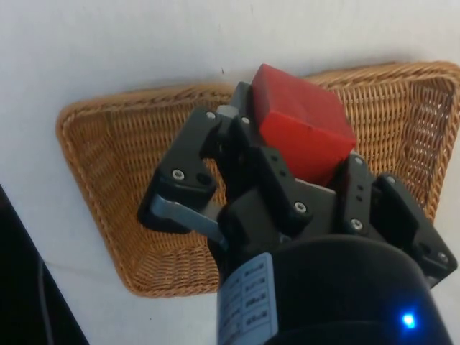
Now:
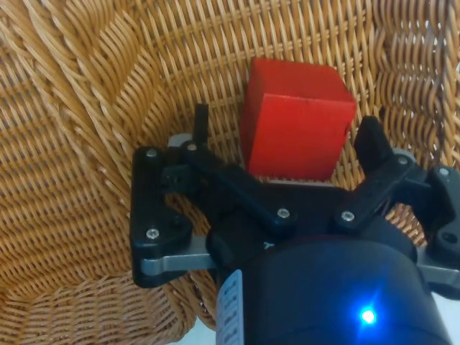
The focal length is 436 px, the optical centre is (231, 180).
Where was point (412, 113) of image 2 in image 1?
[413, 183]
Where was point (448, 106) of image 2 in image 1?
[432, 185]
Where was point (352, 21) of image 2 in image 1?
[392, 135]
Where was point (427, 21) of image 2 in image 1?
[429, 145]
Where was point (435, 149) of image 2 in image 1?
[422, 204]
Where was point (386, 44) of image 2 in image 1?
[406, 148]
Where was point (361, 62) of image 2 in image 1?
[391, 153]
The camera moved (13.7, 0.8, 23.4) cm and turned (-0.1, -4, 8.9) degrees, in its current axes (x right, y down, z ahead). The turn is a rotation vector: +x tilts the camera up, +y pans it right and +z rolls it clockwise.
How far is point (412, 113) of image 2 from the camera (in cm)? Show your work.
Match in image 1: (413, 183)
Lens distortion: small
Without the rotation = (413, 183) rotated by (0.1, 4, -8.9) degrees = (448, 151)
Disparity in y = 151 - 113 = 38 px
Pixels from centre = 151 - 180 = -29 px
Depth = (focal length * move down - pixels from centre * move ahead) / disparity = (436 * 0.8 - (-29) * 23.4) / 38 = (348.8 - (-678.6)) / 38 = 1027.4 / 38 = 27.0 cm
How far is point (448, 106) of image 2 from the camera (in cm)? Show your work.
Match in image 1: (432, 185)
Lens distortion: small
Without the rotation = (432, 185) rotated by (0.1, 4, -8.9) degrees = (468, 150)
Disparity in y = 150 - 106 = 44 px
Pixels from centre = 150 - 180 = -30 px
Depth = (focal length * move down - pixels from centre * move ahead) / disparity = (436 * 0.8 - (-30) * 23.4) / 44 = (348.8 - (-702)) / 44 = 1050.8 / 44 = 23.9 cm
